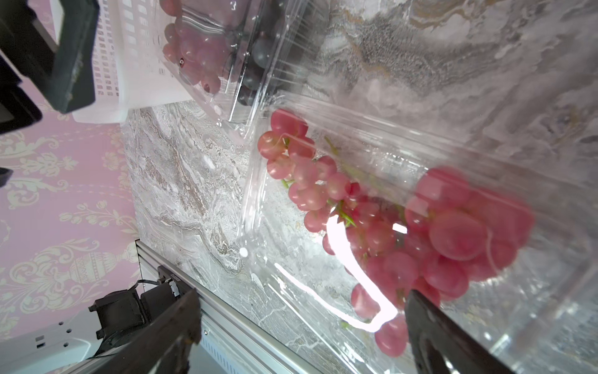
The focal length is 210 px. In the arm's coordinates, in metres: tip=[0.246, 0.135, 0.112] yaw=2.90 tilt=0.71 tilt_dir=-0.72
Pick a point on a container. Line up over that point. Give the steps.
Container: at (514, 271)
Where the gripper would land: (358, 248)
Offset right in the image ~ 0.084 m
Offset up in the image ~ -0.005 m
Image right, in the arm's axes = (cos(yaw), sin(yaw)) = (cos(2.90), sin(2.90)) = (-0.971, 0.239)
Image up, in the arm's axes = (-sin(yaw), cos(yaw)) = (-0.239, -0.971)
Move = offset right * image right + offset up * image up = 0.084 * (-0.971, 0.239) + (-0.005) * (-0.239, -0.971) = (-0.080, 0.025) m
New position = tip + move = (0.246, 0.135) + (-0.080, 0.025) = (0.166, 0.160) m
Distance to move = sqrt((-0.080)**2 + 0.025**2) = 0.084 m
Lined up before moving (within 0.02 m)? 0.084 >= 0.02, so no
